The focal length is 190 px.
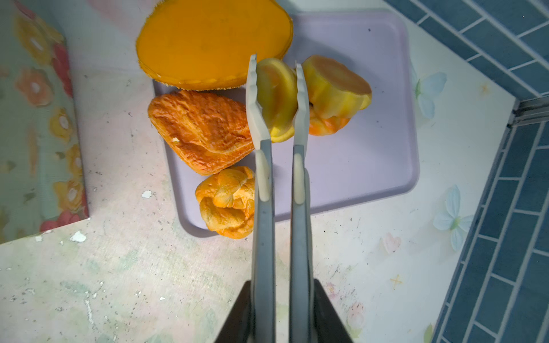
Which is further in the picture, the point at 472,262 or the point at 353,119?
the point at 472,262

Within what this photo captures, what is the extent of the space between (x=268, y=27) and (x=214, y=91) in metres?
0.100

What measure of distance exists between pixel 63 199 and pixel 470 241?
0.702m

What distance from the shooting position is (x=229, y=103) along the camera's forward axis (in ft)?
0.756

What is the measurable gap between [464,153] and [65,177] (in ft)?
1.965

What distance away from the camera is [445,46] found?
1.115 feet

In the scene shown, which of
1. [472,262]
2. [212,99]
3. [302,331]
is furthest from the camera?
[472,262]

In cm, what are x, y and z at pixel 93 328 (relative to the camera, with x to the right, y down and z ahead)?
(-24.7, 18.4, 25.5)

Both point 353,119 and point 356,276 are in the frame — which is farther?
point 356,276

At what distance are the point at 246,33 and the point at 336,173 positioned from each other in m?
0.213

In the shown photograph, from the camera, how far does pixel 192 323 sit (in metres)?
0.279

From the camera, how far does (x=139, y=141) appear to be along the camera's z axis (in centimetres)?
25.4

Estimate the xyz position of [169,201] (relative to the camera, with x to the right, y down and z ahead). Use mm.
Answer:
(-151, 28, 265)

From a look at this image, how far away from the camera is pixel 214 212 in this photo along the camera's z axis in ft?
0.745

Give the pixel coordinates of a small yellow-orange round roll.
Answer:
[276, 98]

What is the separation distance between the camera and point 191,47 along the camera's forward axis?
20.3 cm

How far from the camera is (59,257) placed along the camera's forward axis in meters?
0.244

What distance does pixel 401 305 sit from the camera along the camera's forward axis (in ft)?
1.149
